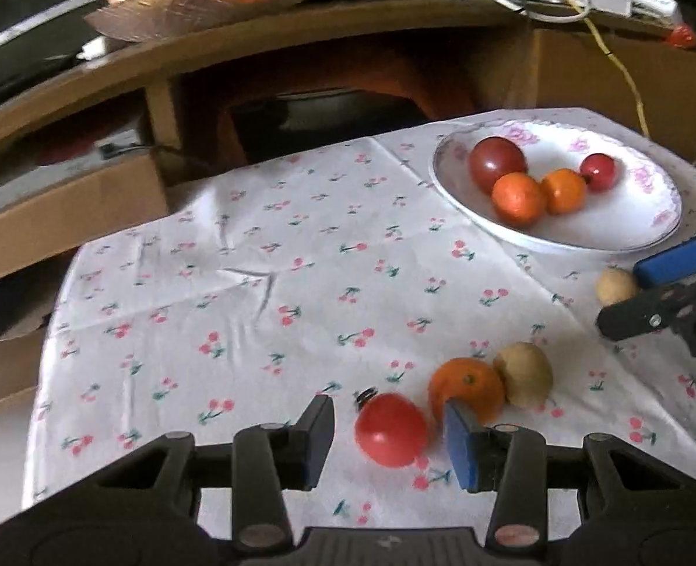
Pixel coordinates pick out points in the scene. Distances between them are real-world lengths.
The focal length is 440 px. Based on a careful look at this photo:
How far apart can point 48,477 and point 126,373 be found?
0.245 feet

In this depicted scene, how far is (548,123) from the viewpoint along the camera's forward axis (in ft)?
1.084

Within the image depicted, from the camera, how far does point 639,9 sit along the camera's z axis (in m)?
0.522

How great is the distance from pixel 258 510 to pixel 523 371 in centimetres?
13.5

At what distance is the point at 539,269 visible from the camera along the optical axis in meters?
0.244

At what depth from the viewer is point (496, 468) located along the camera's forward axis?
0.095m

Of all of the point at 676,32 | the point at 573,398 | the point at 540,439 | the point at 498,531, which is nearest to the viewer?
the point at 498,531

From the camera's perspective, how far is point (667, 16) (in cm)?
51.5

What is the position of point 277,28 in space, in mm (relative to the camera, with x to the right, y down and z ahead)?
(-62, -207, 308)

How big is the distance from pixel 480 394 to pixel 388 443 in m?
0.040

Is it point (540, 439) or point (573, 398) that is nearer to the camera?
point (540, 439)

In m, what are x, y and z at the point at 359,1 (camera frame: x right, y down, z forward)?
(0.005, -0.280, 0.367)

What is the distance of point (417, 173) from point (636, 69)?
16.39 inches

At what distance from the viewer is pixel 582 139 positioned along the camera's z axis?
0.319m

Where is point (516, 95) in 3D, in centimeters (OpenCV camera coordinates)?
(21.0, -24.3, 49.2)

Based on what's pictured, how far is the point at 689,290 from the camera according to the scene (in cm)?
13.6

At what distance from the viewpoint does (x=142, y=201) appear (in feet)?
1.065

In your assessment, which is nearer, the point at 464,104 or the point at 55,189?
the point at 55,189

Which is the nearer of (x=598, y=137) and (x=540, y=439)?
(x=540, y=439)

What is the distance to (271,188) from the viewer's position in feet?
1.152

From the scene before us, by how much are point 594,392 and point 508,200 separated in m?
0.129

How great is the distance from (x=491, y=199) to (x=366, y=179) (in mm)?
105

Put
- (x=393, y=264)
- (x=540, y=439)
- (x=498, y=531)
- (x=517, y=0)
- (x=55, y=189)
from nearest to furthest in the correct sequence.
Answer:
(x=498, y=531) → (x=540, y=439) → (x=393, y=264) → (x=55, y=189) → (x=517, y=0)
